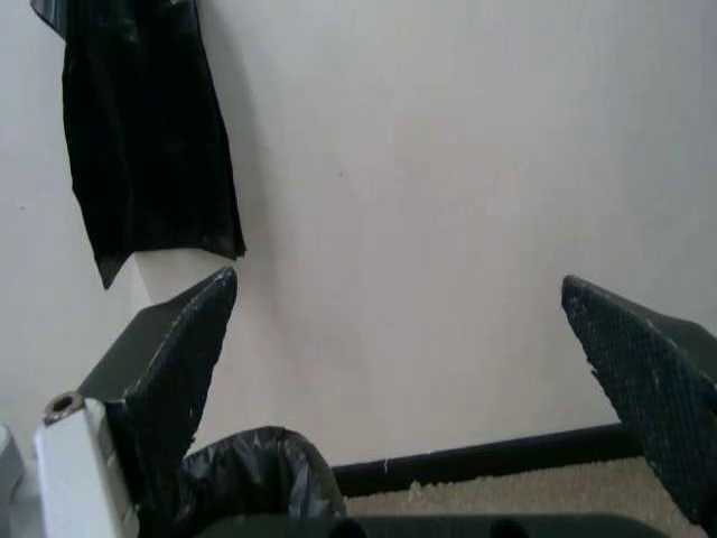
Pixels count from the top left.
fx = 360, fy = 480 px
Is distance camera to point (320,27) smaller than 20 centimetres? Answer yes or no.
no
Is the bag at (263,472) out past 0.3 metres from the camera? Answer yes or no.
yes
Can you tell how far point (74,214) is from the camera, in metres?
0.550
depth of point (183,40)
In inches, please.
16.1
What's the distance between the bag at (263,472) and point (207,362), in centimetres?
34.0
